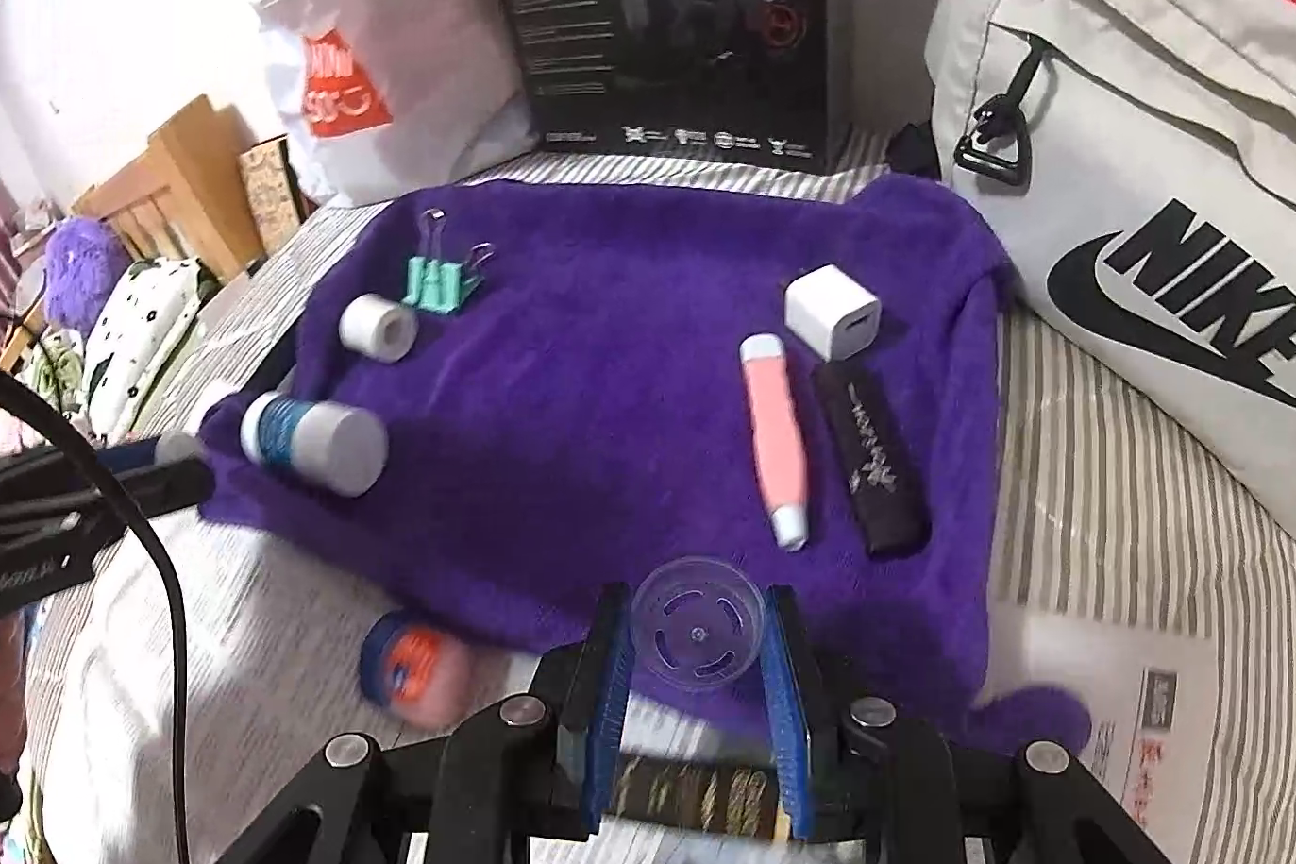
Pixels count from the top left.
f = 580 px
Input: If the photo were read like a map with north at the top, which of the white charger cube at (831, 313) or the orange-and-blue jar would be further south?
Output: The orange-and-blue jar.
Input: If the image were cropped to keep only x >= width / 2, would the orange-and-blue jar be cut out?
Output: Yes.
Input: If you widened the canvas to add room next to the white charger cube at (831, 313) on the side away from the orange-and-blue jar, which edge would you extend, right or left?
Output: Right.
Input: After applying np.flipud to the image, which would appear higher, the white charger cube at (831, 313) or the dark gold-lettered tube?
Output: The dark gold-lettered tube.
